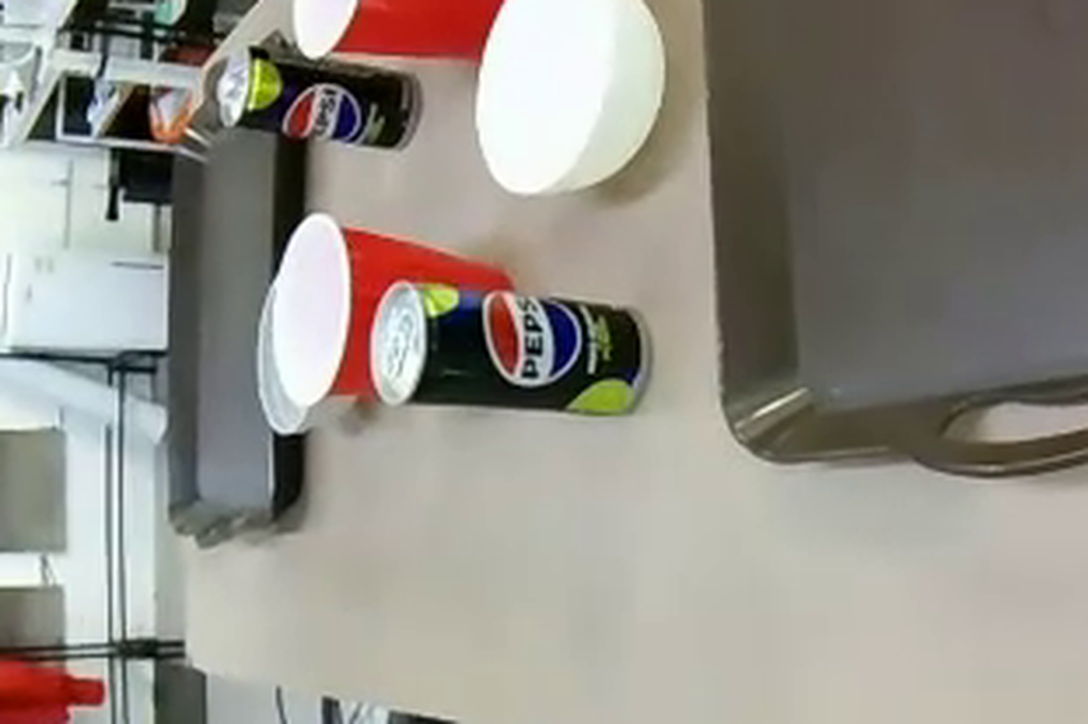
The can at pixel 449,344: how long?
A) 2.3 inches
B) 4.8 inches
B) 4.8 inches
Tell me the distance between the tray at pixel 1079,124 and the white bowl at pixel 571,61.
A) 44.4 inches
B) 9.5 inches
C) 26.6 inches
D) 15.9 inches
B) 9.5 inches
gripper aperture needed for the can at pixel 449,344?
A) 0.9 inches
B) 1.9 inches
C) 0.2 inches
D) 0.4 inches
B) 1.9 inches
Please tell me the depth of the tray at pixel 1079,124 as seen from the camera.
A) 14.7 inches
B) 23.6 inches
A) 14.7 inches
